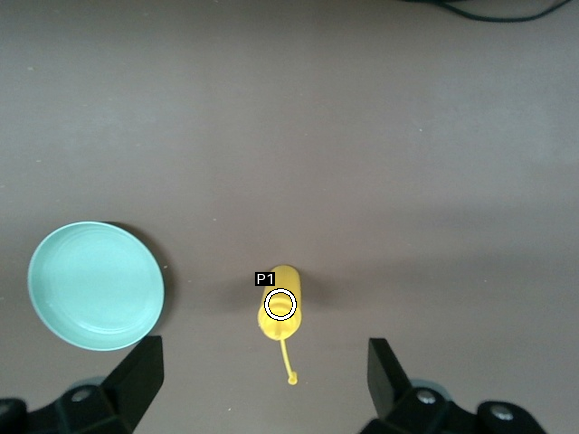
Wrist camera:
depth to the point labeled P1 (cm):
38.6
